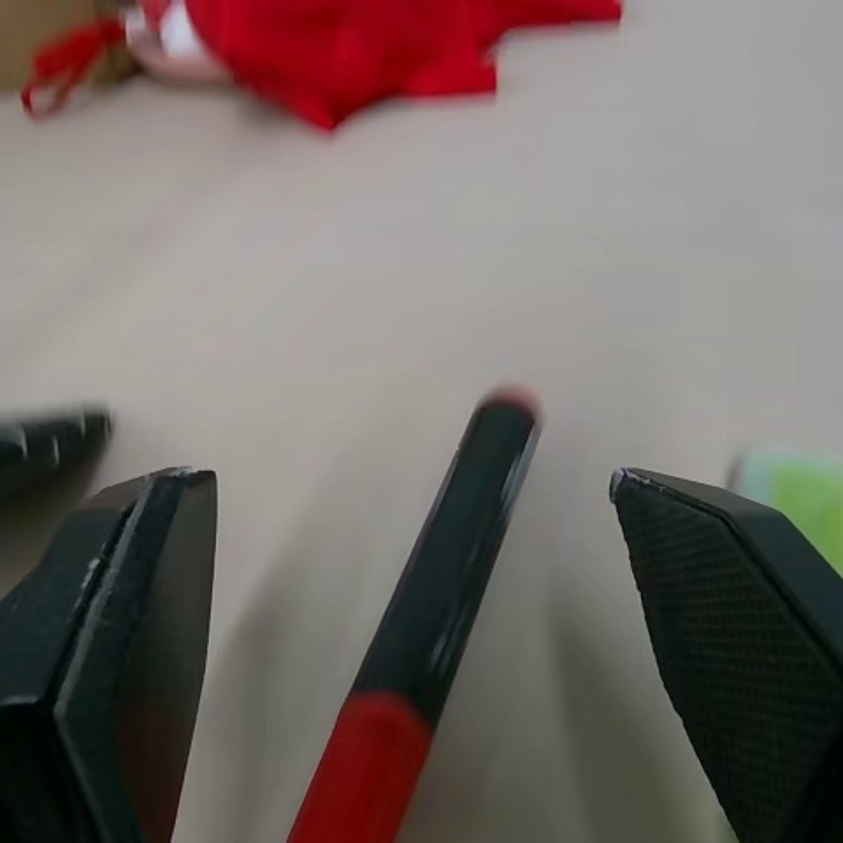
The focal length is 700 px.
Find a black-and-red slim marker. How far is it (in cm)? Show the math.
Location: (374, 754)
Edge pixels: (386, 608), (466, 640)
Span in pixels = √((466 - 386)² + (640 - 608)²) = 86 px
Physical span ≈ 1.5 cm
Distance = focal length · physical span / span in pixels = 700 · 1.5 / 86 = 12.2 cm
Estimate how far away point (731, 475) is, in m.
0.16
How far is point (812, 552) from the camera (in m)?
0.07
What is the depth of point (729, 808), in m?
0.07
